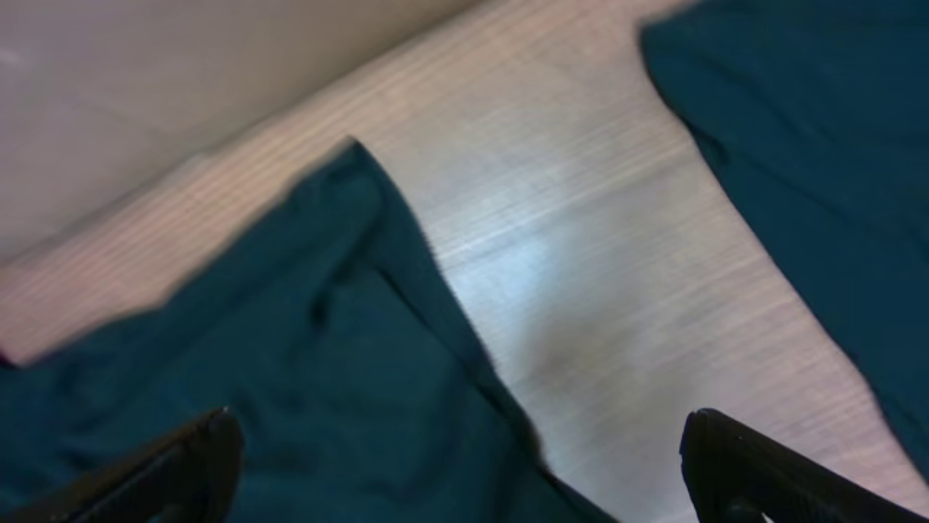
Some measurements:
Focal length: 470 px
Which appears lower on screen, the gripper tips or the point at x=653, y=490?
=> the point at x=653, y=490
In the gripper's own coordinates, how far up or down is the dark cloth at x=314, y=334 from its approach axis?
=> down: 11.6 cm
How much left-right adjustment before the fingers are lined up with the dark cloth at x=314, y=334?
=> left: 10.5 cm
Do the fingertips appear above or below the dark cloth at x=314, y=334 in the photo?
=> below
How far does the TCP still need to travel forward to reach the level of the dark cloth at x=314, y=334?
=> 20.9 cm
